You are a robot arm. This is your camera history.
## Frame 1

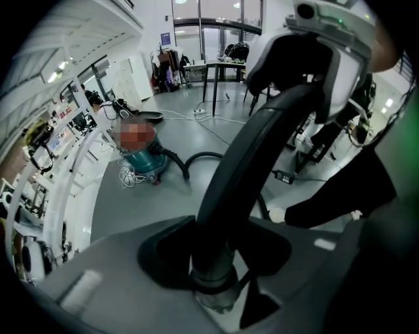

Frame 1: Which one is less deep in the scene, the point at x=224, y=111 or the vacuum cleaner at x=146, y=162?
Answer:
vacuum cleaner at x=146, y=162
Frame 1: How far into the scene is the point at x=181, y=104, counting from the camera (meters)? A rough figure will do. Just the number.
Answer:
1.8
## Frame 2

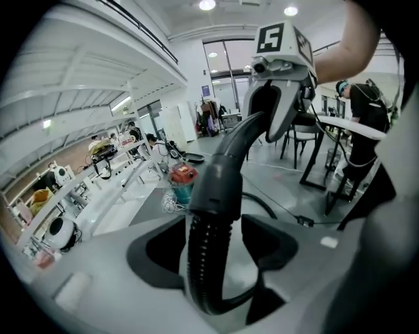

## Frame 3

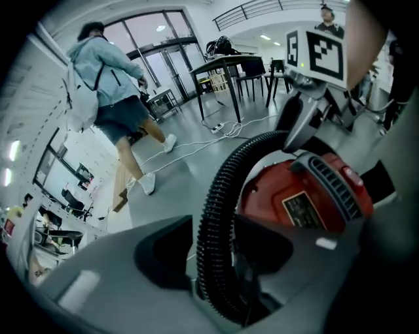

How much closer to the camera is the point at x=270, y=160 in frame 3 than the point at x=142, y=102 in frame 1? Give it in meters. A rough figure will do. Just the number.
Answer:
2.1
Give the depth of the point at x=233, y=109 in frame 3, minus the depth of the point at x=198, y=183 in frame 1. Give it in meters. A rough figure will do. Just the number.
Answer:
0.7
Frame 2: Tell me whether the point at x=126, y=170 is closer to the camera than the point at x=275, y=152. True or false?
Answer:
True.
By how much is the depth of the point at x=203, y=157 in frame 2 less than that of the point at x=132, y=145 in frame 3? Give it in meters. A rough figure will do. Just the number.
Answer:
0.4
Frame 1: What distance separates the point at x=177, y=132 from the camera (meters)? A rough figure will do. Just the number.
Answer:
1.2
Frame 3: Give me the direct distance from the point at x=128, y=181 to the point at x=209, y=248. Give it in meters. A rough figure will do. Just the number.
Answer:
1.6
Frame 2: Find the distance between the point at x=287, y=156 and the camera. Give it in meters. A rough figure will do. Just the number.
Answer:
1.5
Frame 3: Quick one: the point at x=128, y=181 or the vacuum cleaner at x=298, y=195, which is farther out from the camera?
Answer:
point at x=128, y=181
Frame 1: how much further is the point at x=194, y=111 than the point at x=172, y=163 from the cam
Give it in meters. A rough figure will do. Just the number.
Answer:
0.6
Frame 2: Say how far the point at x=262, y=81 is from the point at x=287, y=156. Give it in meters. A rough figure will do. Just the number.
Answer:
1.9
